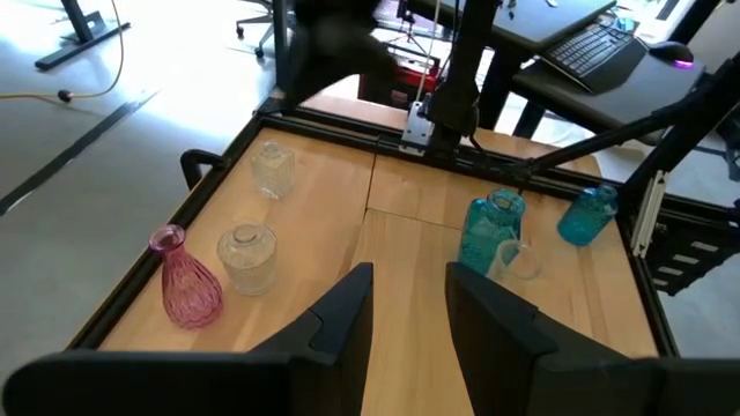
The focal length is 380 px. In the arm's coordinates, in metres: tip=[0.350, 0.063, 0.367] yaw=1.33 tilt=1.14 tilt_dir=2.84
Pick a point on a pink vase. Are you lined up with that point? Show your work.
Pink vase: at (191, 287)
Going straight down, the gripper lands: below the picture
Error right in the picture ≈ -0.184 m
Error up in the picture ≈ 0.179 m
Picture right, in the arm's axes = (cos(yaw), sin(yaw)) = (cos(1.33), sin(1.33)) = (0.238, 0.971)
Picture up, in the arm's axes = (-sin(yaw), cos(yaw)) = (-0.971, 0.238)
Move = error right × picture right + error up × picture up = -0.184 × (0.238, 0.971) + 0.179 × (-0.971, 0.238) = (-0.218, -0.136) m
New position = tip + move = (0.350, 0.063) + (-0.218, -0.136) = (0.132, -0.073) m
Distance to move = √((-0.218)² + (-0.136)²) = 0.257 m
Lined up (within 0.02 m)? 0.257 ≥ 0.02, so no
